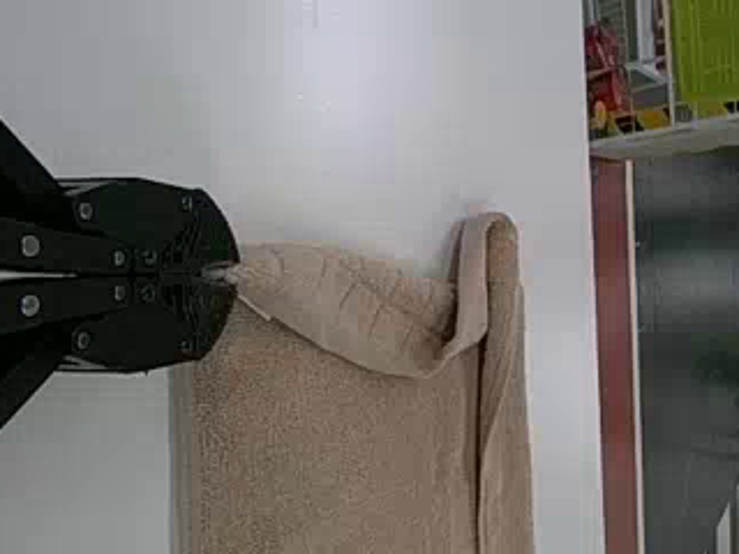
The pale strip located at 257,308 — depth?
Options: 5.8 centimeters | 25.7 centimeters | 15.6 centimeters | 9.5 centimeters
Answer:
25.7 centimeters
What's the camera depth reading for the point at 56,79?
Options: 20.3 centimeters | 46.7 centimeters | 13.4 centimeters | 30.8 centimeters
Answer:
20.3 centimeters
Is it the case that the point at 573,137 is closer to the camera than the point at 479,492?
Options: Yes | No
Answer:
No
From this vantage point, how far off is the point at 548,409?
Options: 23.1 centimeters | 44.9 centimeters
Answer:
44.9 centimeters
